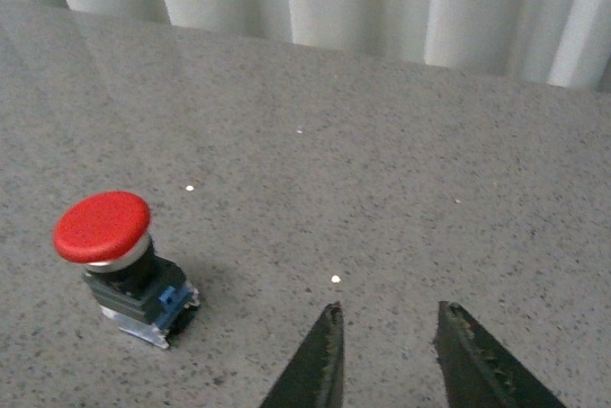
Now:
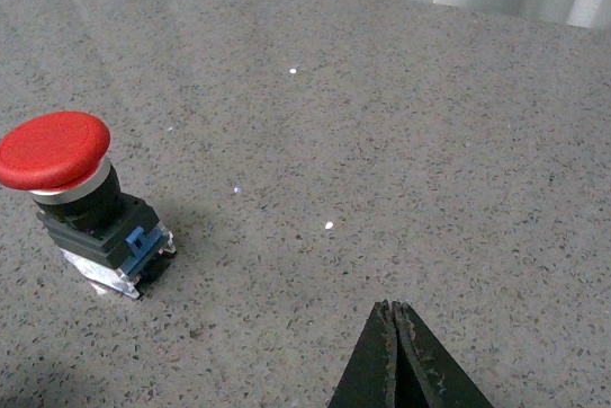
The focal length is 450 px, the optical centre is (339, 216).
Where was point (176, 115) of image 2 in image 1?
[194, 175]
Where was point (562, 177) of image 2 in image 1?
[542, 231]
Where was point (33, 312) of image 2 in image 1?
[73, 362]
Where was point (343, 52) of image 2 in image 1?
[344, 113]
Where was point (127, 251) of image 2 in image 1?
[160, 308]
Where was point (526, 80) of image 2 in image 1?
[510, 138]
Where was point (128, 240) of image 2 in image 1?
[161, 299]
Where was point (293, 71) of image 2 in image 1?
[299, 132]
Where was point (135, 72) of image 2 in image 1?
[156, 134]
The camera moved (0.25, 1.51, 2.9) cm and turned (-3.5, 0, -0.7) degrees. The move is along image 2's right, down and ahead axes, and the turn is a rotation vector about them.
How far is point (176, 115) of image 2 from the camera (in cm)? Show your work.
Match in image 1: (194, 175)
Lens distortion: small
With the camera's turn undone = (194, 175) rotated by (3.5, 0, 0.7) degrees = (194, 145)
Shift in y = 145 − 115 = 30 px
Pixels from centre = 145 − 216 = -71 px
Depth = (focal length × move down − pixels from centre × move ahead) / shift = (450 × 1.51 − (-71) × 2.9) / 30 = (679.5 − (-205.9)) / 30 = 885.4 / 30 = 29.5 cm
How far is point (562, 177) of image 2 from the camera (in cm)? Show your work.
Match in image 1: (542, 231)
Lens distortion: small
With the camera's turn undone = (542, 231) rotated by (3.5, 0, 0.7) degrees = (542, 206)
Shift in y = 206 − 177 = 29 px
Pixels from centre = 206 − 216 = -10 px
Depth = (focal length × move down − pixels from centre × move ahead) / shift = (450 × 1.51 − (-10) × 2.9) / 29 = (679.5 − (-29)) / 29 = 708.5 / 29 = 24.4 cm
